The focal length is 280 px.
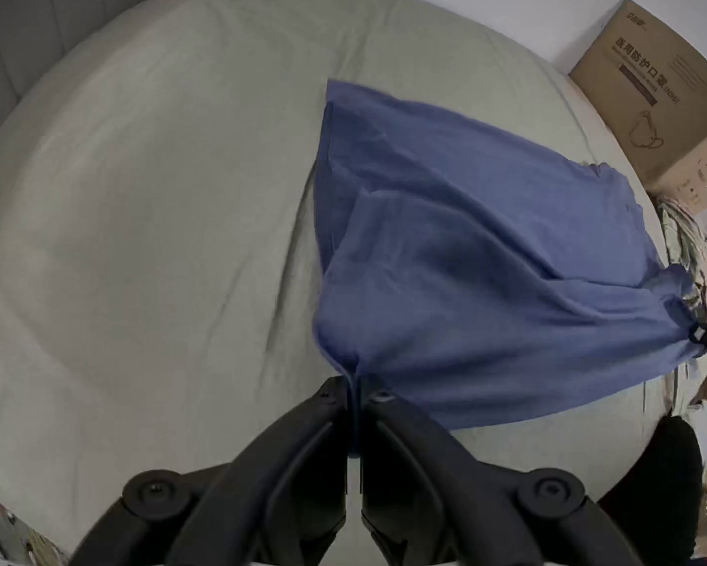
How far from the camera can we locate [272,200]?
0.18m

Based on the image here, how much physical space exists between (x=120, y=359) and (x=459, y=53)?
2.105 feet

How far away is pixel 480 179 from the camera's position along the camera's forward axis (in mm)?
252

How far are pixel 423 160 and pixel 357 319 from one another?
159 mm

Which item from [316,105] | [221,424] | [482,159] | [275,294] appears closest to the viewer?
[221,424]

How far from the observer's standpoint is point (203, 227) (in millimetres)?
165

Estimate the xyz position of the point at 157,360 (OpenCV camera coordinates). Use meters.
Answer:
(-0.112, 0.047, 0.132)

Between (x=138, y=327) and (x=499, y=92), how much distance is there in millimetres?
547

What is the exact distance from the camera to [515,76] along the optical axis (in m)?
0.42

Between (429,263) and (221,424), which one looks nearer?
(221,424)

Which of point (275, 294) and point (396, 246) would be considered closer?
point (275, 294)

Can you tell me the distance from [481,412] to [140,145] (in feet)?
1.17

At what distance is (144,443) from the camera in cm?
11.3

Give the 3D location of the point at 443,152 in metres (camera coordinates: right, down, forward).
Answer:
(0.091, -0.130, 0.251)

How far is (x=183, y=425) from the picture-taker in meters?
0.12

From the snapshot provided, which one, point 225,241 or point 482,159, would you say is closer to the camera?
point 225,241

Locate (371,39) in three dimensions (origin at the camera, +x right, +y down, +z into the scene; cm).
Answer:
(2.8, -37.0, 31.8)

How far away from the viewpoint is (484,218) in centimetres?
22.6

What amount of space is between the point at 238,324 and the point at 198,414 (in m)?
0.06

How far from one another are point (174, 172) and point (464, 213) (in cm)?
23.8

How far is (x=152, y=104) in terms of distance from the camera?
189mm

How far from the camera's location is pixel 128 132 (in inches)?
6.84

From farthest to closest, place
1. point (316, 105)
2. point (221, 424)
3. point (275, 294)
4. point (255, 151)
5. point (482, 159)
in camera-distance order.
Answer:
point (482, 159) → point (316, 105) → point (255, 151) → point (275, 294) → point (221, 424)
